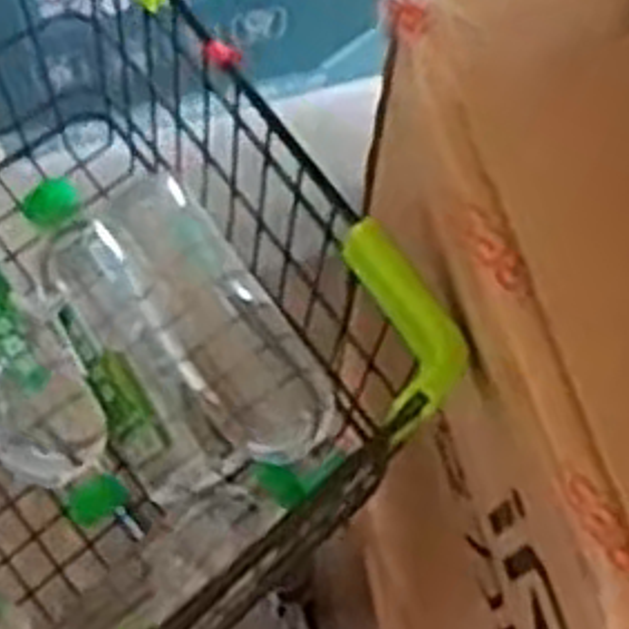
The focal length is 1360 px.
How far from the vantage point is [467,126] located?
0.528 metres

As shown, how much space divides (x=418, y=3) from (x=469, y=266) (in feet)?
0.347

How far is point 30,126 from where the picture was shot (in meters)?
0.804

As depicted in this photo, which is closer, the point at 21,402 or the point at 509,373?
the point at 509,373

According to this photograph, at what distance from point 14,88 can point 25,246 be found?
97mm

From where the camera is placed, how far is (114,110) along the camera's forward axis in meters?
0.810

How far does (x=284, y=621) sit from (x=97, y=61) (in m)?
0.539

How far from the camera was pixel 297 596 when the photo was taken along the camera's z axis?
1.132m

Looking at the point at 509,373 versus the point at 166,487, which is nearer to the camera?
the point at 509,373

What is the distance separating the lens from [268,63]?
45.56 inches

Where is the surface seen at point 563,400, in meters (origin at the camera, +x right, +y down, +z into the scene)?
(0.092, 0.032, 0.502)

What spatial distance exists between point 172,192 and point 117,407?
0.405ft

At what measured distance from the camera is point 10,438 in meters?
0.826

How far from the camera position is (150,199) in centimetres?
77.1

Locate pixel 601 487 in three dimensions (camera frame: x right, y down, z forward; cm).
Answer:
(10.4, 6.3, 49.0)

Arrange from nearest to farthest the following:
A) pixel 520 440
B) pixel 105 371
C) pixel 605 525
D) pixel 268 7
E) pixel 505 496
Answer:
pixel 605 525, pixel 520 440, pixel 505 496, pixel 105 371, pixel 268 7

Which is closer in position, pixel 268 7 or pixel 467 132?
pixel 467 132

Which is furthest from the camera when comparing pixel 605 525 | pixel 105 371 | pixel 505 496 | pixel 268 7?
pixel 268 7

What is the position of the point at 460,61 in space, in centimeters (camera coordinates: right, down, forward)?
(5.6, -9.6, 53.2)

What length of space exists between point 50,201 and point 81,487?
0.170m

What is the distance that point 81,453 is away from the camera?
30.71 inches

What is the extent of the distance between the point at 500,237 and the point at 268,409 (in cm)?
30.5

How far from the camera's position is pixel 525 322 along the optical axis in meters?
0.513
